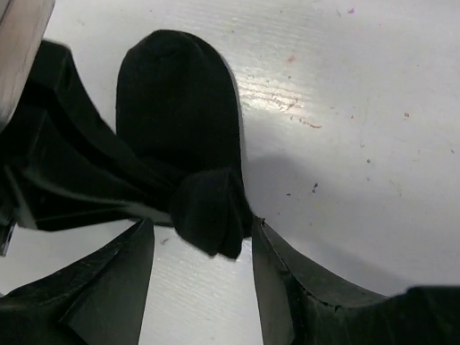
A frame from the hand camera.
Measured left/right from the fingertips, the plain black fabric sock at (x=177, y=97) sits 19 millimeters to the left.
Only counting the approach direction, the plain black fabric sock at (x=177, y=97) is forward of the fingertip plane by 109 millimeters.
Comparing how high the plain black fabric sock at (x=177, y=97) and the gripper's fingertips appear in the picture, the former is higher.
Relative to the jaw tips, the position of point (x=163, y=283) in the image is lower.
